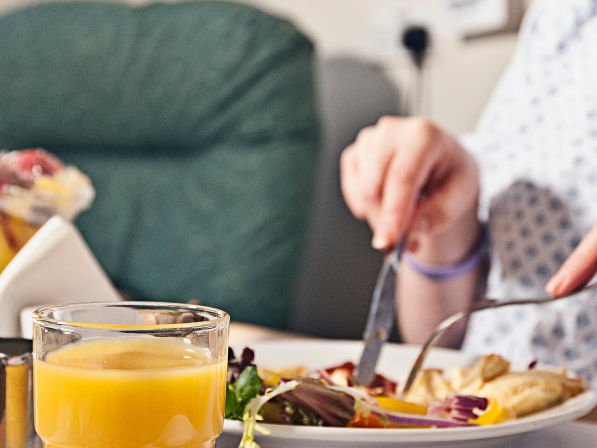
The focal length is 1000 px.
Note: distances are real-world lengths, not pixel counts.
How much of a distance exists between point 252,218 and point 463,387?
1.38 m

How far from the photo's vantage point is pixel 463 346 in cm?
138

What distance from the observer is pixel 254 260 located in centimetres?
217

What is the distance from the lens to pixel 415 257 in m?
1.30

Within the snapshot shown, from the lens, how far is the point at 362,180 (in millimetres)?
1112

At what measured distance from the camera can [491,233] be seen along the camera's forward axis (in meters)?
1.30

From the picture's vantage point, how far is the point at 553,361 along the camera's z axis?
1203 millimetres

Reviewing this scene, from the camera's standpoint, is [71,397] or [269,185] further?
[269,185]

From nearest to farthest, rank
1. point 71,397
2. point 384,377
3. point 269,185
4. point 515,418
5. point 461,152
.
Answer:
point 71,397
point 515,418
point 384,377
point 461,152
point 269,185

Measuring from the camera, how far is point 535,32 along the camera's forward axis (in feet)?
4.65

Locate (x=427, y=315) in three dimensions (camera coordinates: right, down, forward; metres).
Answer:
(0.17, 0.12, 1.31)

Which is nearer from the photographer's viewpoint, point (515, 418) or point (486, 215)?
point (515, 418)

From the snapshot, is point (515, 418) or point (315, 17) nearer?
point (515, 418)

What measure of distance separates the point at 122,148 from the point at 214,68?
0.40m

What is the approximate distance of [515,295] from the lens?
4.15ft

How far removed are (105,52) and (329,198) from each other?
2.11 feet

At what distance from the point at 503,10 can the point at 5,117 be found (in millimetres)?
1305

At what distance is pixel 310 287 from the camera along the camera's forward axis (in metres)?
2.48

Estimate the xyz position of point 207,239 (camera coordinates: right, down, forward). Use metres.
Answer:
(-0.20, 0.04, 2.26)

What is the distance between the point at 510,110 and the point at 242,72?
912mm

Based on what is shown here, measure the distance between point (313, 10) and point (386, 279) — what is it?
5.54ft

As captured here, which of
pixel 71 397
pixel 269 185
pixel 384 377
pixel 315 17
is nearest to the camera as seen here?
pixel 71 397

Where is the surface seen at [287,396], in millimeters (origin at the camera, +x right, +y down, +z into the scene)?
(-7, 115, 665)
